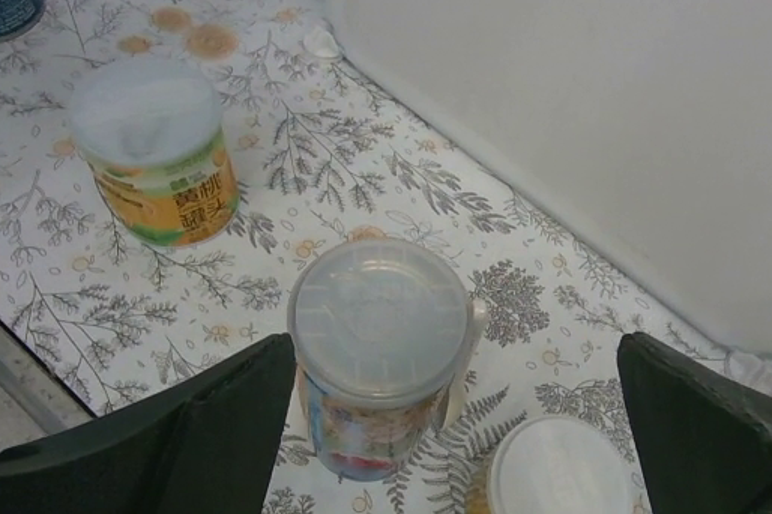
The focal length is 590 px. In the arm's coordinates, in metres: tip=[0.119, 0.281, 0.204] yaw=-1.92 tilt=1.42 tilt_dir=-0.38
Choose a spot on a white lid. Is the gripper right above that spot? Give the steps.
White lid: pixel (560, 501)
Going straight down, the gripper lands at: (406, 497)
Gap right in the picture ≈ 0.062 m
Gap up in the picture ≈ -0.013 m
Picture right, in the arm's axes = (cos(yaw), sin(yaw)) = (cos(-1.92), sin(-1.92)) = (-0.342, -0.940)
Picture up, in the arm's axes = (-sin(yaw), cos(yaw)) = (0.940, -0.342)
Move = gap right * picture right + gap up * picture up = 0.062 * (-0.342, -0.940) + (-0.013) * (0.940, -0.342) = (-0.033, -0.054) m
New position = tip + move = (0.119, 0.281) + (-0.033, -0.054) = (0.086, 0.227) m
Distance to move = sqrt((-0.033)^2 + (-0.054)^2) = 0.063 m
Lined up (within 0.02 m)? 0.063 >= 0.02, so no
